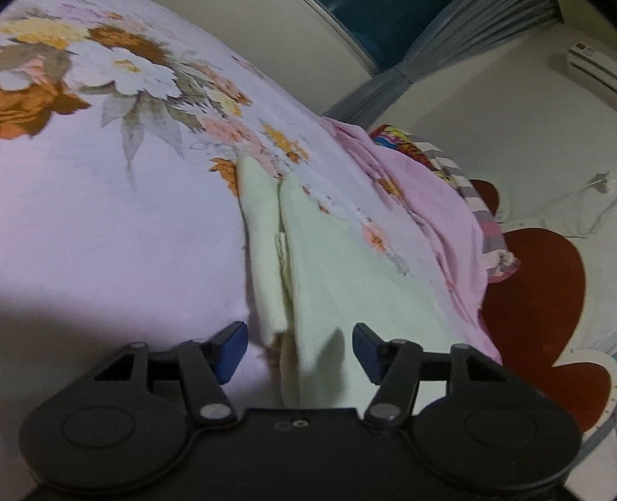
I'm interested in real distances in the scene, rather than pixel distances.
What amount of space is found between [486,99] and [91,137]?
2089 mm

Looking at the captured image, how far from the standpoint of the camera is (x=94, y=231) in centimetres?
9.7

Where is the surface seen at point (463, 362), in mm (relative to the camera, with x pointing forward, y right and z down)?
(80, 53, 33)

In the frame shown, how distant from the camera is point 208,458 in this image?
0.044 m

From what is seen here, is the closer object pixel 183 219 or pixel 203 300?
pixel 203 300

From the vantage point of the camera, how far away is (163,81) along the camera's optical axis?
0.220 meters

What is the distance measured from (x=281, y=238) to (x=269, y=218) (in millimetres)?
19

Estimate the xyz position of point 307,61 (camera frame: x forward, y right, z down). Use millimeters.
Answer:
(1334, 30, -1125)

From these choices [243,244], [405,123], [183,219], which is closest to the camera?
[183,219]

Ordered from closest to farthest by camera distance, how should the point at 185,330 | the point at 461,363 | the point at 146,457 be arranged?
the point at 146,457, the point at 461,363, the point at 185,330

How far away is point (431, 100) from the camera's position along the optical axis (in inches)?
63.94

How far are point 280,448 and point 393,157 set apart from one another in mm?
908

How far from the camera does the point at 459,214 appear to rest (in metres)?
0.742

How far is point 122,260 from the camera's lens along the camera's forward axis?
10.2 centimetres

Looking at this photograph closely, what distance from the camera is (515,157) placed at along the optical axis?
1158mm

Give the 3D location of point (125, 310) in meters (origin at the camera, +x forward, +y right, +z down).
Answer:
(0.092, -0.066, 0.018)

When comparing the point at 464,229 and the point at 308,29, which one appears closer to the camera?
the point at 464,229

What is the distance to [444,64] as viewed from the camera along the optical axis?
1.380 meters

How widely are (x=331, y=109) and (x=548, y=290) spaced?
5.032 feet

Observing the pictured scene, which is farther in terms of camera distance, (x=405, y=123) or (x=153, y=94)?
(x=405, y=123)

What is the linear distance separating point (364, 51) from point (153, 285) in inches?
71.88

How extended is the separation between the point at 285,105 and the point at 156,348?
62.0cm

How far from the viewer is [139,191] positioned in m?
0.129
